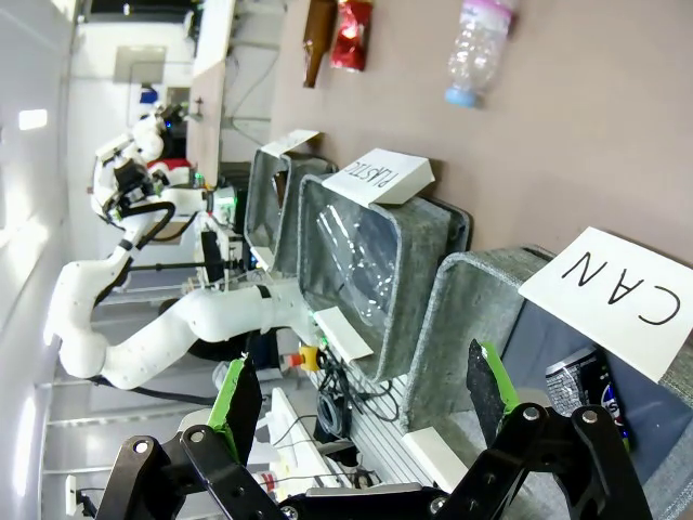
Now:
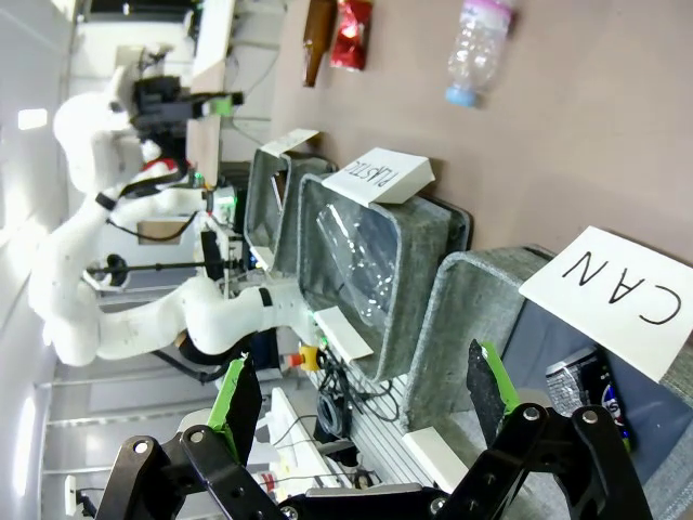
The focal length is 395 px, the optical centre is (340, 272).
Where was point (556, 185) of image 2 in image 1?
[555, 186]
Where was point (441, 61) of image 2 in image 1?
[441, 61]
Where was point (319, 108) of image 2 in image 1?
[319, 109]
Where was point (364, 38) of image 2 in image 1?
[364, 39]
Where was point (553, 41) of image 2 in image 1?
[553, 42]
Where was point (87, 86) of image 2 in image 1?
[87, 86]
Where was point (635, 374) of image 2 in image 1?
[634, 374]
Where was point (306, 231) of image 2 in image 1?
[307, 231]
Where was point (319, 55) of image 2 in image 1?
[320, 56]
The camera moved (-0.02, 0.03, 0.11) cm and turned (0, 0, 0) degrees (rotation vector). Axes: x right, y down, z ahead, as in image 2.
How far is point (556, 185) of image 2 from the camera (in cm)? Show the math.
Match in image 1: (555, 186)
Lens distortion: too large to triangulate
Depth ~ 30.8 cm
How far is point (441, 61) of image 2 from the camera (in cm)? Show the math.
Match in image 1: (441, 61)
Lens distortion: too large to triangulate
Depth ~ 41.8 cm
